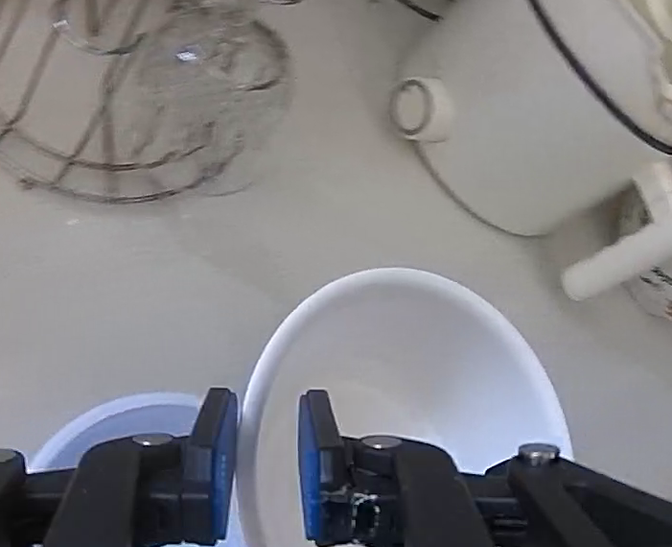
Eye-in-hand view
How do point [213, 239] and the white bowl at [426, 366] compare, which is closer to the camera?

The white bowl at [426, 366], I think.

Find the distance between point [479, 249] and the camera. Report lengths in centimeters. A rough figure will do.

It's 46 cm away.

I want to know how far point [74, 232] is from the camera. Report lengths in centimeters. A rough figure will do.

Estimated at 32 cm.

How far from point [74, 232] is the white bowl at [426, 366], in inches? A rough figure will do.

It's about 7 in.

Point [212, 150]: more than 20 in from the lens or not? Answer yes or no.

No

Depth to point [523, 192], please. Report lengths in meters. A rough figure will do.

It's roughly 0.44 m from the lens.

